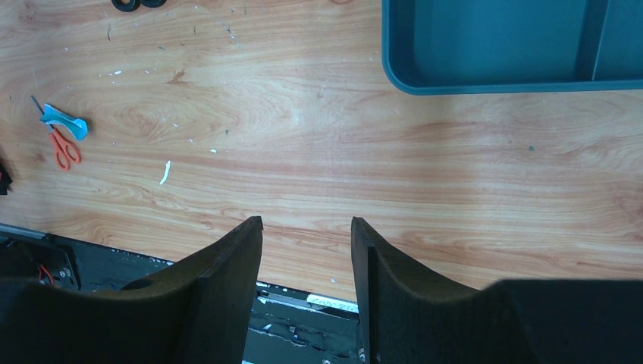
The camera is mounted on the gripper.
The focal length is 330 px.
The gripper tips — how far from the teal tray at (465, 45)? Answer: approximately 0.152 metres
